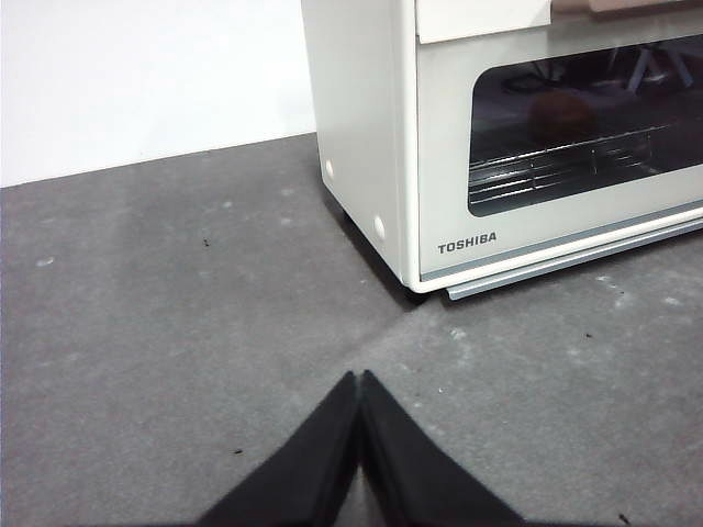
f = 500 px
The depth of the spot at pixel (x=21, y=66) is 0.587 m.
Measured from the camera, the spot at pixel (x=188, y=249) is 0.463 m away.
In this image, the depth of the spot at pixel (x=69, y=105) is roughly 0.624 m.
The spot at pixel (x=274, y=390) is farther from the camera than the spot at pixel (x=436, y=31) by 0.050 m.
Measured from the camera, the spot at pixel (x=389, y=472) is 0.088 m away.
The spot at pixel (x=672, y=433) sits 0.249 m from the camera.
